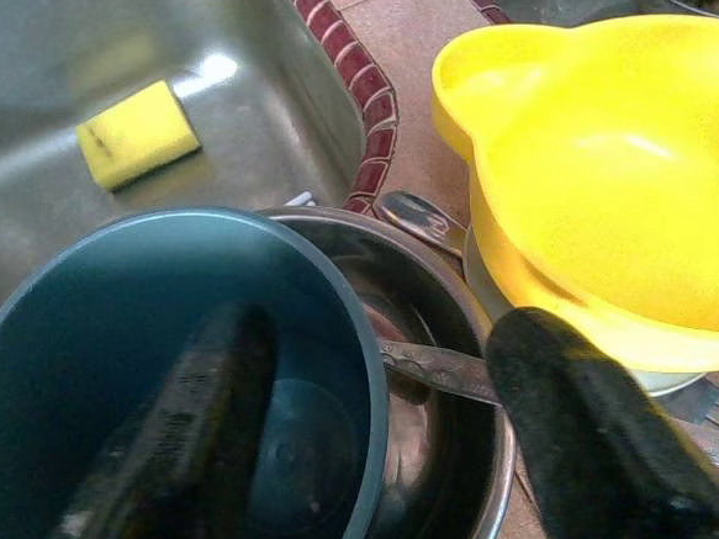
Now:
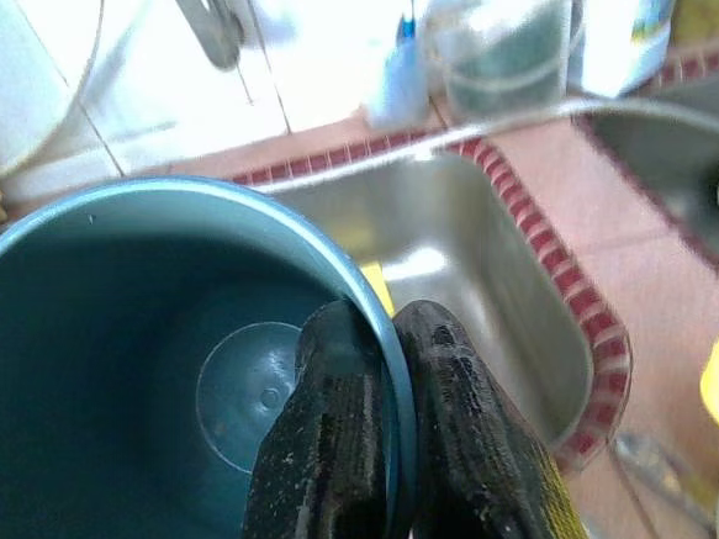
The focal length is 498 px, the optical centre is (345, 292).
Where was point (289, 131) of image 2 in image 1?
out of view
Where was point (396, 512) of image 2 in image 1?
on the gripper
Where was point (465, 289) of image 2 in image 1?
[267, 92]
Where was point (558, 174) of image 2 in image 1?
out of view
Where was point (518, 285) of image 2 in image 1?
[304, 68]
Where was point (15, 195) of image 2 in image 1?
out of view
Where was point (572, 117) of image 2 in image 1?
out of view
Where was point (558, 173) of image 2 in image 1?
out of view
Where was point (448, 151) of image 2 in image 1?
out of view
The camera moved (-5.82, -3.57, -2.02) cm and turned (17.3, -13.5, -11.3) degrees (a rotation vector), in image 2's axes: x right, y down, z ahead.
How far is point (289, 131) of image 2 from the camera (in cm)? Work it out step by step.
Same point in image 1: out of view, so can't triangulate
Depth ~ 52.2 cm
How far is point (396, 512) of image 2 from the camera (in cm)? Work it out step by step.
Same point in image 1: it moves with the camera, so can't triangulate
Depth ~ 5.9 cm
